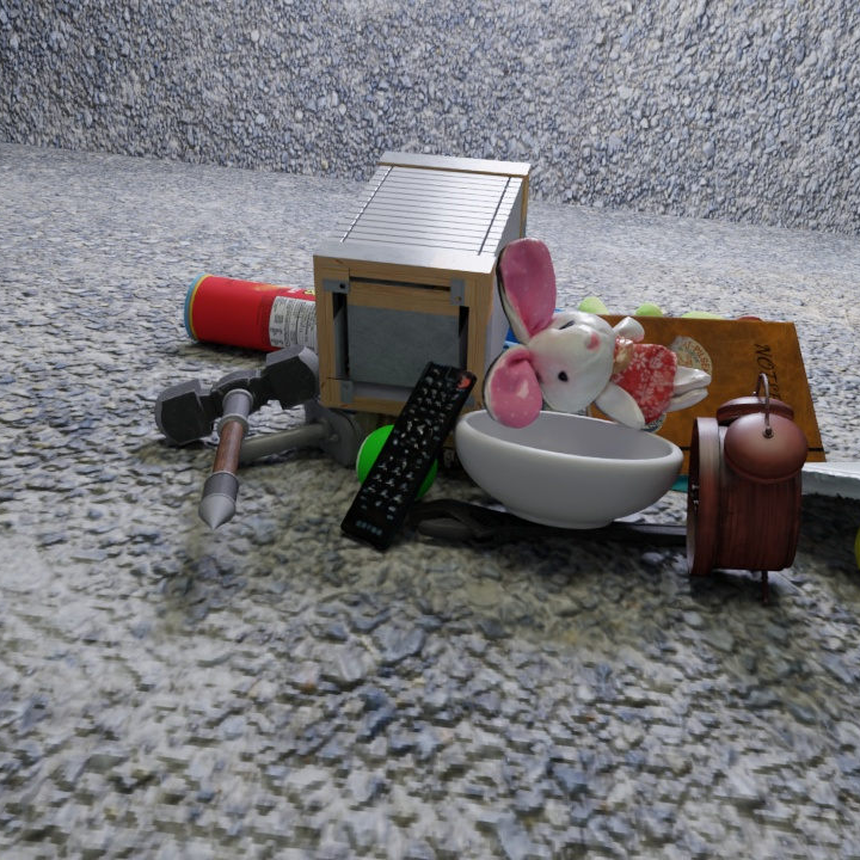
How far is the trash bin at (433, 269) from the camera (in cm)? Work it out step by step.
Endpoints: (396, 151), (396, 415)
True span ~ 23.9 cm
Span in pixels = 415 - 151 = 264 px
Focal length ~ 1100 px
Distance from the camera = focal length * true span / span in pixels = 1100 * 23.9 / 264 = 99.6 cm
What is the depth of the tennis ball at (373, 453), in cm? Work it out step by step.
Endpoints: (358, 450), (437, 470)
True span ~ 6.6 cm
Span in pixels = sqrt((437 - 358)**2 + (470 - 450)**2) = 81 px
Distance from the camera = focal length * true span / span in pixels = 1100 * 6.6 / 81 = 89.6 cm
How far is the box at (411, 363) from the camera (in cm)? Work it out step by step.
Endpoints: (320, 360), (493, 360)
True span ~ 17.6 cm
Span in pixels = 493 - 320 = 173 px
Distance from the camera = focal length * true span / span in pixels = 1100 * 17.6 / 173 = 111.9 cm
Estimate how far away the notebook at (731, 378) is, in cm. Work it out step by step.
Endpoints: (655, 432), (820, 432)
True span ~ 15.4 cm
Span in pixels = 820 - 655 = 165 px
Distance from the camera = focal length * true span / span in pixels = 1100 * 15.4 / 165 = 102.7 cm
